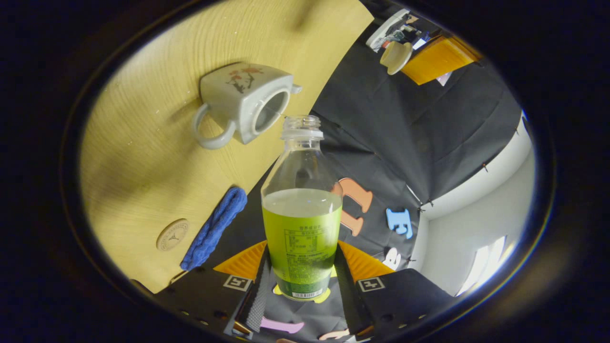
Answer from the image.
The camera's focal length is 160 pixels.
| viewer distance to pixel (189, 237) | 27 centimeters |
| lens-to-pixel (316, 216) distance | 10 centimeters |
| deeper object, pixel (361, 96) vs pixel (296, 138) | Pixel (361, 96) |
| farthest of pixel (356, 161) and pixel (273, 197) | Pixel (356, 161) |
